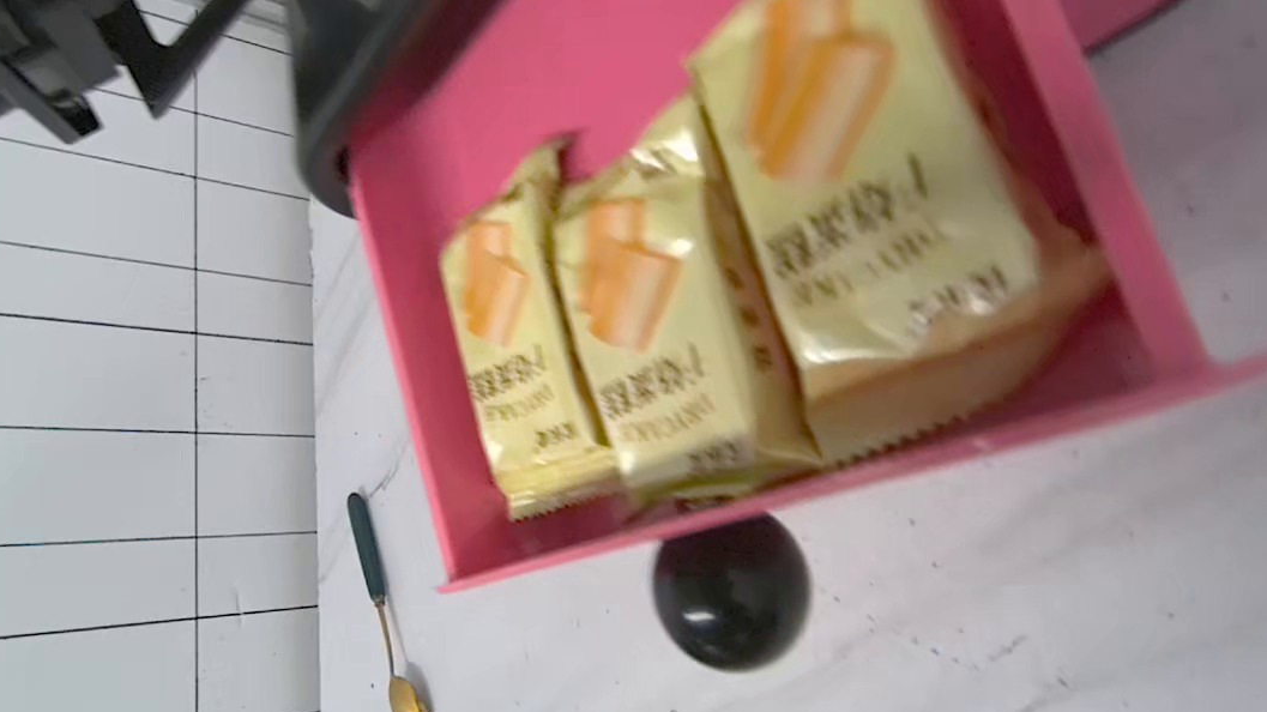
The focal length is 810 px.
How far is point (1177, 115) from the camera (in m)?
0.210
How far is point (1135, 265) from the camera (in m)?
0.102
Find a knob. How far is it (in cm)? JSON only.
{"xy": [730, 593], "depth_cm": 15.2}
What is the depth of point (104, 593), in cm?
60.5
